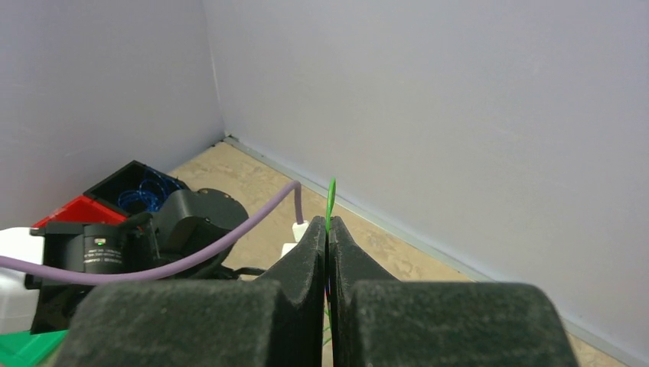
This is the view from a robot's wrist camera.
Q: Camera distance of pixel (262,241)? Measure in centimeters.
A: 67.3
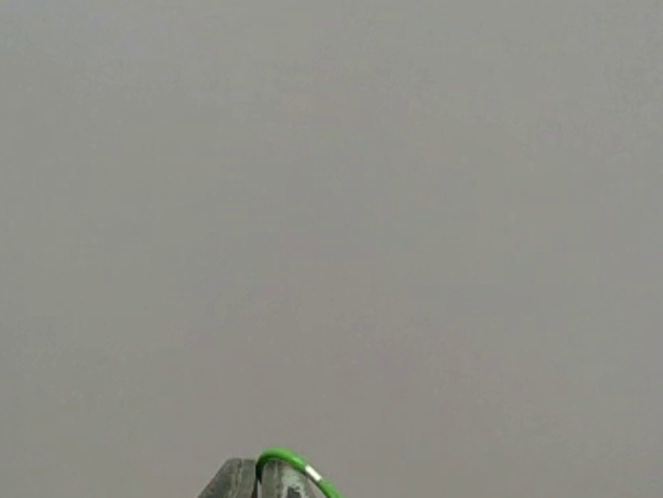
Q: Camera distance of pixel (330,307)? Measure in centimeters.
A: 68.2
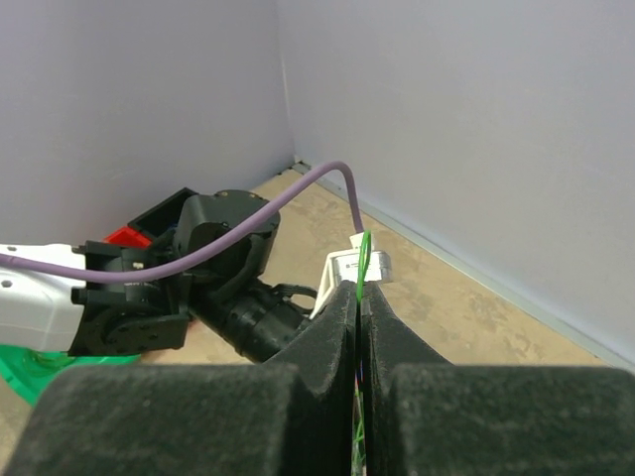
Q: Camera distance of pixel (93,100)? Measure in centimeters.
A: 66.8
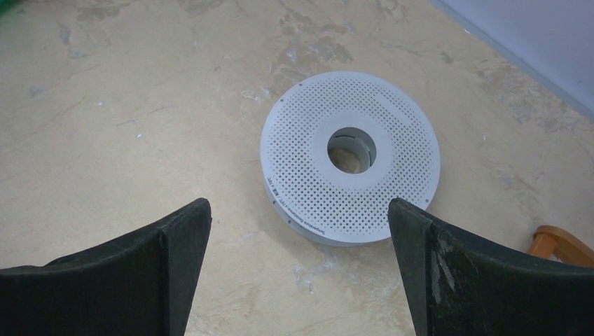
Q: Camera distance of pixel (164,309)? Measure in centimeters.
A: 9.9
